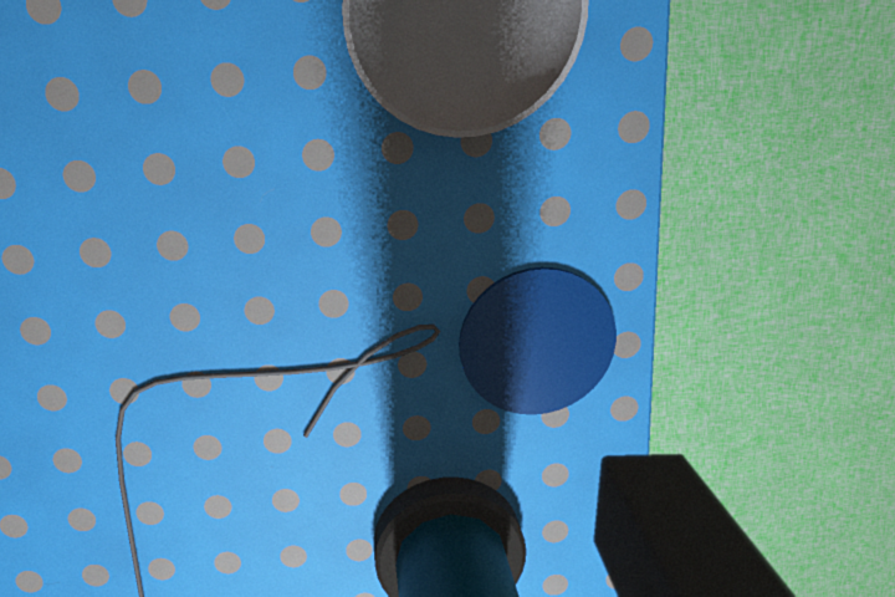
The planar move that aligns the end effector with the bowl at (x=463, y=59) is 7 centimeters right and 3 centimeters up.
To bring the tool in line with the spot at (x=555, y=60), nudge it right.
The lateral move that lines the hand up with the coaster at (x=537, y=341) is 12 centimeters right.
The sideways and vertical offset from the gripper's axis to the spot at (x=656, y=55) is 16 centimeters right and 3 centimeters up.
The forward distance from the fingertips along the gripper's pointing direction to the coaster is 32 centimeters.
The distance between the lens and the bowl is 38 centimeters.
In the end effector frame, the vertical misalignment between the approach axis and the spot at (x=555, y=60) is 3 centimeters up.
